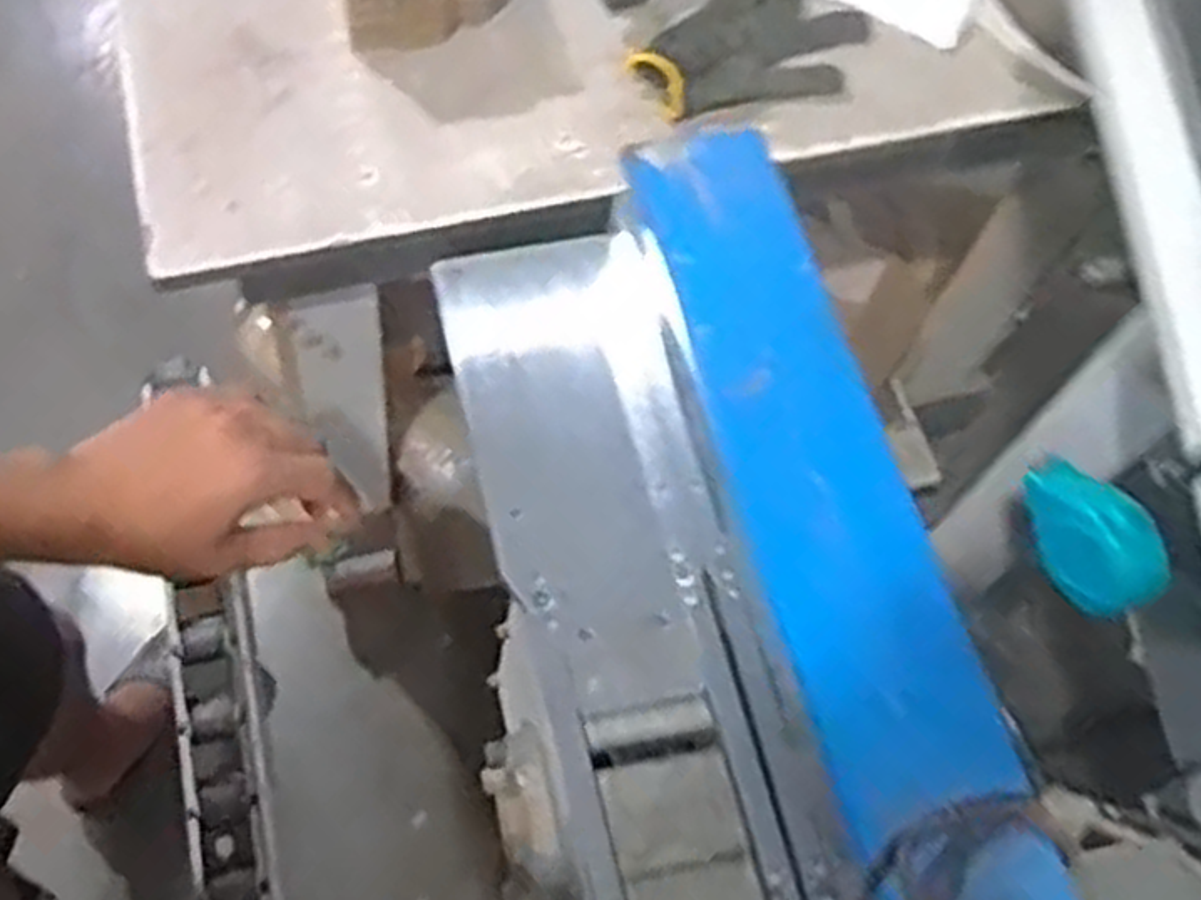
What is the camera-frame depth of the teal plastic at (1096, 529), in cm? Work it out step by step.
Edge pixels: (1049, 459), (1127, 615)
Actual span across the line of sight ≈ 8.6 cm
Apparent span = √((1127 − 1049)² + (615 − 459)²) = 174 px
Focal length ≈ 1260 px
Depth = focal length × actual span ÷ apparent span = 1260 × 8.6 ÷ 174 = 62.3 cm
